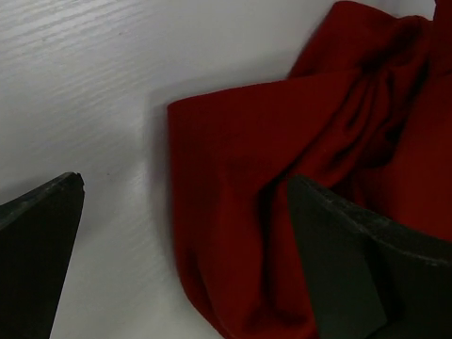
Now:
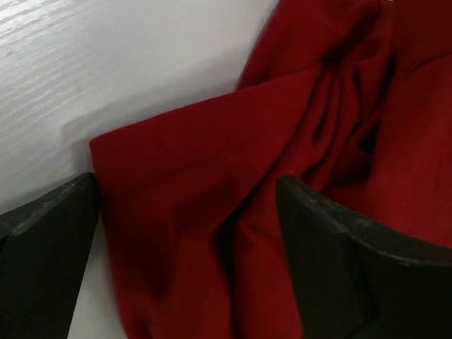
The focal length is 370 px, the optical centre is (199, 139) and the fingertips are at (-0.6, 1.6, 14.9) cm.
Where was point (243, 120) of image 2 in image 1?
[290, 101]
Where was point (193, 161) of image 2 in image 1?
[246, 131]
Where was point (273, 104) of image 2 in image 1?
[315, 93]
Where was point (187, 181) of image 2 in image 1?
[240, 147]
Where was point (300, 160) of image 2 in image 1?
[333, 143]
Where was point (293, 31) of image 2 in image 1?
[337, 38]
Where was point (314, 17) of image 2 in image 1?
[356, 28]
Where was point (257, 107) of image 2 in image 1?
[302, 93]
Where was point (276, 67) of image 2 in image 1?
[320, 66]
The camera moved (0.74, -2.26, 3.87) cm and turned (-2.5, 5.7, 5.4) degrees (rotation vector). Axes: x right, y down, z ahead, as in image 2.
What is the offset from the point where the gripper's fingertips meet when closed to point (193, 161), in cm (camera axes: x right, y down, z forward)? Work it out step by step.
Same point in image 1: (246, 131)
Lens distortion: small
With the camera's turn undone = (246, 131) rotated by (2.5, -5.7, -5.4) degrees = (207, 112)
Parallax in y = 112 − 161 = -49 px
Pixels from centre = 112 − 139 = -27 px
Depth = (focal length × move down − pixels from centre × move ahead) ÷ parallax = (370 × (-2.26) − (-27) × 3.87) ÷ (-49) = (-836.2 − (-104.49)) ÷ (-49) = -731.71 ÷ (-49) = 14.9 cm
Right of the camera = (x − centre x) × depth ÷ focal length = (193 − 199) × 14.9 ÷ 370 = -0.2 cm
Down from the camera = (y − centre y) × depth ÷ focal length = (161 − 139) × 14.9 ÷ 370 = 0.9 cm
Offset = (right, down, depth) − fingertips = (-0.2, 0.9, 14.9) − (-0.6, 1.6, 14.9) = (0.4, -0.7, 0.0) cm
Would closing now pinch that exact spot? maybe
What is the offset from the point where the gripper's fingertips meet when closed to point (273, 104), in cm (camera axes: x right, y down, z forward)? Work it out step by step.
Same point in image 1: (315, 93)
Lens distortion: small
With the camera's turn undone = (315, 93) rotated by (2.5, -5.7, -5.4) degrees = (271, 69)
Parallax in y = 69 − 104 = -35 px
Pixels from centre = 69 − 139 = -70 px
Depth = (focal length × move down − pixels from centre × move ahead) ÷ parallax = (370 × (-2.26) − (-70) × 3.87) ÷ (-35) = (-836.2 − (-270.9)) ÷ (-35) = -565.3 ÷ (-35) = 16.2 cm
Right of the camera = (x − centre x) × depth ÷ focal length = (273 − 199) × 16.2 ÷ 370 = 3.2 cm
Down from the camera = (y − centre y) × depth ÷ focal length = (104 − 139) × 16.2 ÷ 370 = -1.5 cm
Offset = (right, down, depth) − fingertips = (3.2, -1.5, 16.2) − (-0.6, 1.6, 14.9) = (3.8, -3.1, 1.3) cm
Would closing now pinch that exact spot? no
